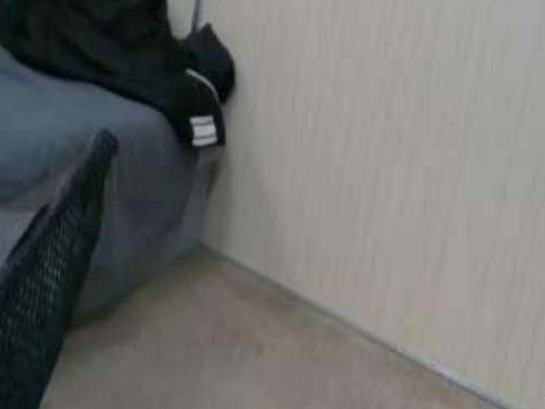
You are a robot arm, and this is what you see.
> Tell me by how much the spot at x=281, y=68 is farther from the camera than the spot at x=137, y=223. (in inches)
about 8.8 inches
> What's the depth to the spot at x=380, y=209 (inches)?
about 44.7 inches
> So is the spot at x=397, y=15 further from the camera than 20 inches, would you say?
yes
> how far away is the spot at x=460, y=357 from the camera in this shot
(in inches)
about 42.8 inches
